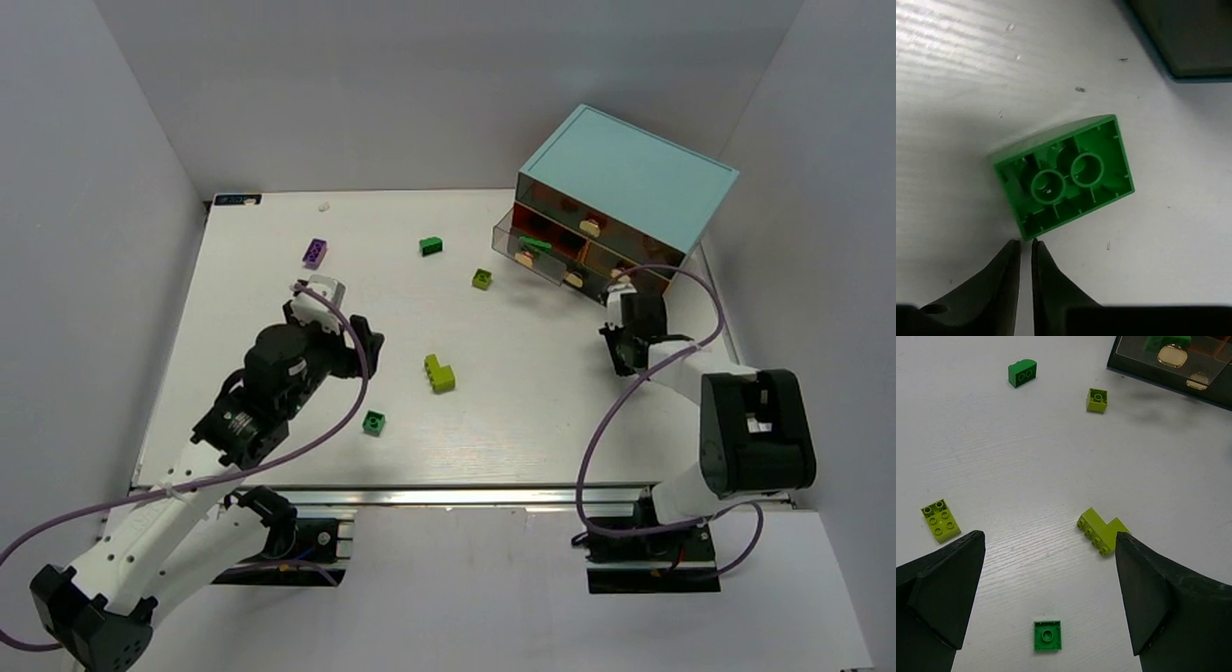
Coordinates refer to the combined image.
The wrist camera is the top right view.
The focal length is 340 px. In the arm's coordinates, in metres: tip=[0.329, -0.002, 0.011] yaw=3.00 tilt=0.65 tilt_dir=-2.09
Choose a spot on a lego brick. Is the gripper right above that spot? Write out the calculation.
Lego brick: pixel (1065, 176)
Spot straight below the gripper: (1025, 248)
Offset right in the picture ≈ 0.011 m
Offset up in the picture ≈ 0.035 m
Picture right, in the arm's axes = (cos(yaw), sin(yaw)) = (cos(3.00), sin(3.00)) = (-0.990, 0.141)
Picture up, in the arm's axes = (-sin(yaw), cos(yaw)) = (-0.141, -0.990)
Move = offset right · picture right + offset up · picture up = 0.011 · (-0.990, 0.141) + 0.035 · (-0.141, -0.990) = (-0.016, -0.033) m
Goal = tip + move = (0.329, -0.002) + (-0.016, -0.033) = (0.313, -0.035) m
Distance to move = √((-0.016)² + (-0.033)²) = 0.037 m
Lined up (within 0.02 m)? 0.037 ≥ 0.02, so no
